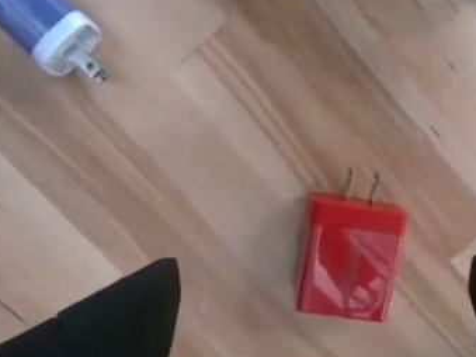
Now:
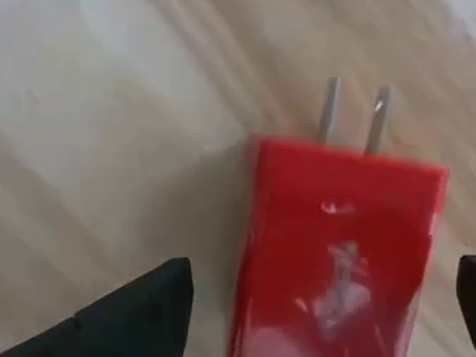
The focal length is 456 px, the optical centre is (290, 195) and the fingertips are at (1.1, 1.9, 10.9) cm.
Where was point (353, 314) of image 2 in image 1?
[361, 287]
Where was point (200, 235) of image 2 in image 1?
[281, 247]
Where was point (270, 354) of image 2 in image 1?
[320, 303]
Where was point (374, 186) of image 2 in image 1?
[369, 223]
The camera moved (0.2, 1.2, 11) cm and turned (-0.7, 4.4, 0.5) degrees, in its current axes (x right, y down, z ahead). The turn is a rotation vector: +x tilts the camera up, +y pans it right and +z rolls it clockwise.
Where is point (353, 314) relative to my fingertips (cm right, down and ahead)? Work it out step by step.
Match in image 1: (361, 287)
Lens distortion: small
Corrected for the turn = (361, 287) rotated by (0.7, -4.4, -0.5) degrees = (326, 280)
Disparity in y = 280 − 314 = -34 px
Pixels from centre = 280 − 195 = 85 px
Depth = (focal length × move down − pixels from centre × move ahead) / disparity = (456 × 1.2 − 85 × 11) / (-34) = (547.2 − 935) / (-34) = -387.8 / (-34) = 11.4 cm
Right of the camera = (x − centre x) × depth / focal length = (353 − 290) × 11.4 / 456 = 1.6 cm
Down from the camera = (y − centre y) × depth / focal length = (314 − 195) × 11.4 / 456 = 3.0 cm
From the fingertips = (right, down, depth) − fingertips = (1.6, 3.0, 11.4) − (1.1, 1.9, 10.9) = (0.5, 1.1, 0.5) cm
If I closed now, would that point be between the fingertips? maybe
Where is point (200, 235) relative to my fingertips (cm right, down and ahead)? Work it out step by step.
Match in image 1: (281, 247)
Lens distortion: small
Corrected for the turn = (281, 247) rotated by (0.7, -4.4, -0.5) degrees = (246, 242)
Disparity in x = 246 − 200 = 46 px
Pixels from centre = 246 − 290 = -44 px
Depth = (focal length × move right − pixels from centre × move ahead) / disparity = (456 × 0.2 − (-44) × 11) / 46 = (91.2 − (-484)) / 46 = 575.2 / 46 = 12.5 cm
Right of the camera = (x − centre x) × depth / focal length = (200 − 290) × 12.5 / 456 = -2.5 cm
Down from the camera = (y − centre y) × depth / focal length = (235 − 195) × 12.5 / 456 = 1.1 cm
From the fingertips = (right, down, depth) − fingertips = (-2.5, 1.1, 12.5) − (1.1, 1.9, 10.9) = (-3.6, -0.8, 1.6) cm
If I closed now, would that point be between the fingertips? no
